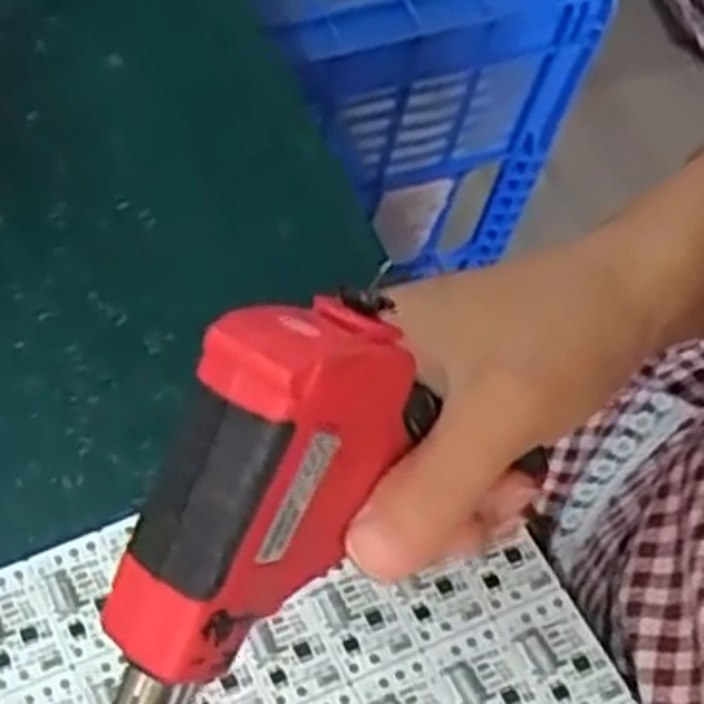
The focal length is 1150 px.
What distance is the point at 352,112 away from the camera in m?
0.94

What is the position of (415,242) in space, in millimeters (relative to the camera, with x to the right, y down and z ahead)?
(54, -98, 1123)

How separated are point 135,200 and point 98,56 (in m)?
0.07

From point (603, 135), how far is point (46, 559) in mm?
1377

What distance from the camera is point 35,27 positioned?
48.0 centimetres

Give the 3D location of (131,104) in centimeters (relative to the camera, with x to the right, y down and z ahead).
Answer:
(-9.0, -9.9, 47.4)

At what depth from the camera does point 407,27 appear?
0.90m

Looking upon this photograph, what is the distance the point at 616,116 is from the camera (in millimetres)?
1646

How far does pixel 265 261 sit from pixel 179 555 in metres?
0.21

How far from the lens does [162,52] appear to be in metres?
0.48

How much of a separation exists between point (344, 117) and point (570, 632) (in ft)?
2.09

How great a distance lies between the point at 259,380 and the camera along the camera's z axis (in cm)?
24.0

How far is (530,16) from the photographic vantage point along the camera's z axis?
0.95 meters

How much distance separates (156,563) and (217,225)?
0.716ft

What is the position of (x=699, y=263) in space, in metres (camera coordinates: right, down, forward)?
(0.090, -0.022, 0.334)

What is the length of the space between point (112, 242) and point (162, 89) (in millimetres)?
79

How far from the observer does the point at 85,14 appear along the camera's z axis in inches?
19.32

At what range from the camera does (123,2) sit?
1.624 feet
